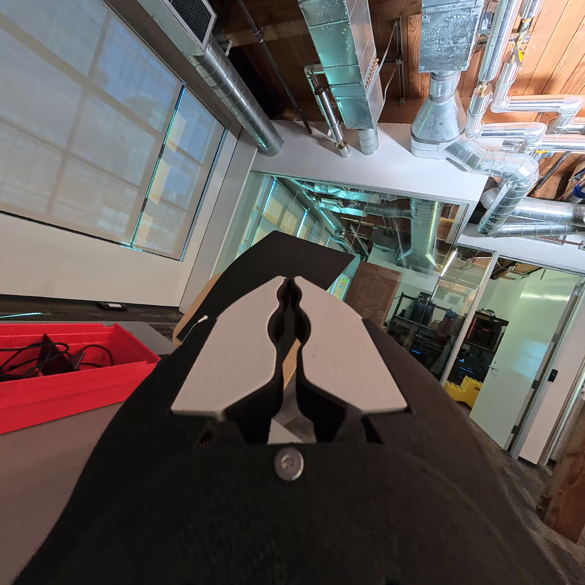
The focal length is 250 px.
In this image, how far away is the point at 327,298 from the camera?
109 mm

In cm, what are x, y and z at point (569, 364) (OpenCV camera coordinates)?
(328.1, 85.2, 290.3)

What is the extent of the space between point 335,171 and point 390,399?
3.431 m

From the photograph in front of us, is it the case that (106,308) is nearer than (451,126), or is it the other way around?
(451,126)

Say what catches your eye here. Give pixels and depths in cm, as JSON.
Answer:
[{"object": "red bin", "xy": [79, 386], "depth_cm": 44.7}]

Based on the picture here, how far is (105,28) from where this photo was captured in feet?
7.346

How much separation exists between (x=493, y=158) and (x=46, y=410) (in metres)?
3.126

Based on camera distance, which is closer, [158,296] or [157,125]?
[157,125]

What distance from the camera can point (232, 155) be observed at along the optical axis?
372.4 centimetres

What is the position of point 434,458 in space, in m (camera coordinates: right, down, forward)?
(0.031, 0.037, 0.055)

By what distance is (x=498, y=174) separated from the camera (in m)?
2.204

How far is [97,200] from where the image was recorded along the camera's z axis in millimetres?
2614

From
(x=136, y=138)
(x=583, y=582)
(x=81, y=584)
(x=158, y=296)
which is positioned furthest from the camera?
(x=158, y=296)

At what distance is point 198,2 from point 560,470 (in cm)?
470.7

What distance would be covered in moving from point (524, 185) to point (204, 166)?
3.669m

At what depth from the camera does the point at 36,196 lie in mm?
2230

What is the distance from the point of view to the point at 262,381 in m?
0.072

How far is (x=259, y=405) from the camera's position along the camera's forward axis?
7.0 centimetres
